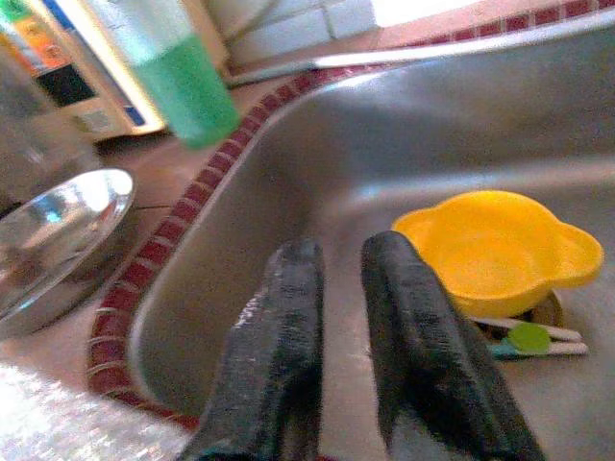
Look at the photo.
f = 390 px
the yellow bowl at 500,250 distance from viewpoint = 313 millimetres
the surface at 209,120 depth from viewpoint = 324 millimetres
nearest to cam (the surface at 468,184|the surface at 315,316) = the surface at 315,316
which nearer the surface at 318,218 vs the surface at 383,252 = the surface at 383,252
